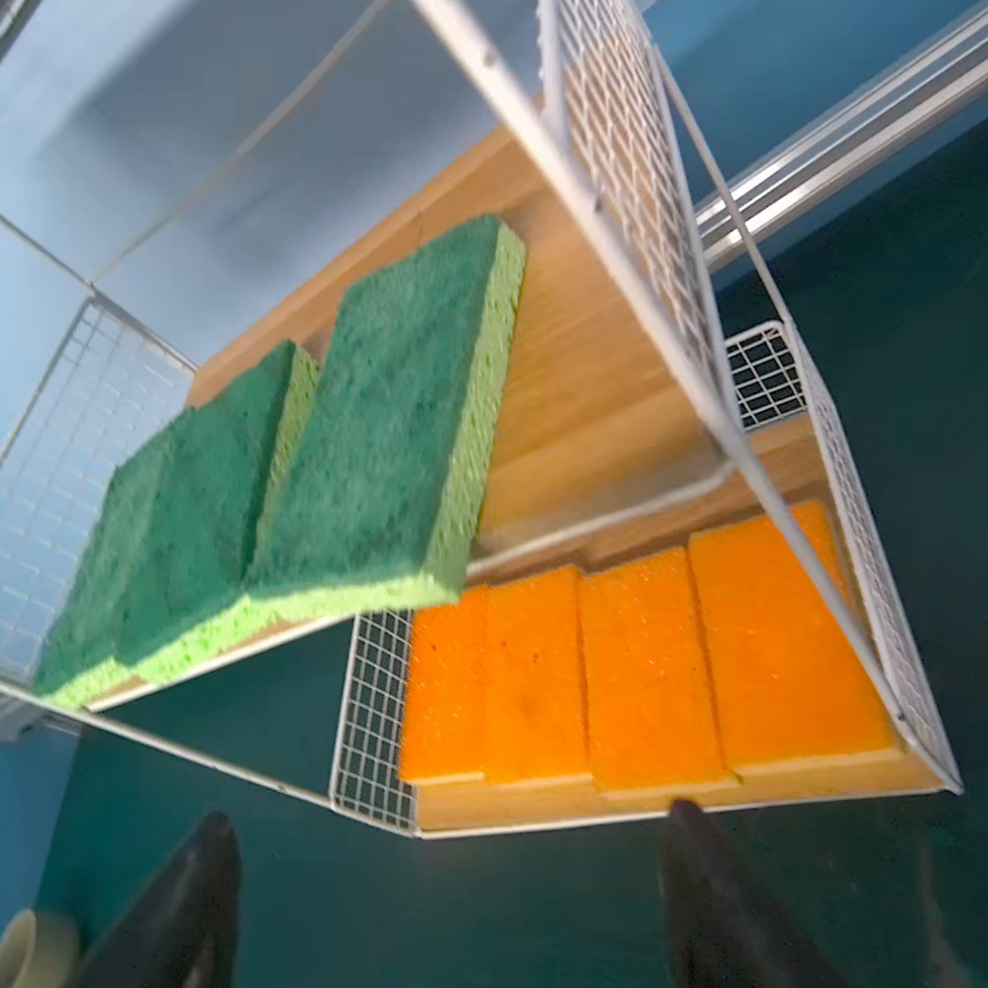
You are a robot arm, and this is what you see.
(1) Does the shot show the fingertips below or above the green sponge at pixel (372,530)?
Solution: below
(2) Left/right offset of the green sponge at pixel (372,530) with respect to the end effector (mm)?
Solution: 17 millimetres to the left
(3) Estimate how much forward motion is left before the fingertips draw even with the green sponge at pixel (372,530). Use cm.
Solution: roughly 9.5 centimetres
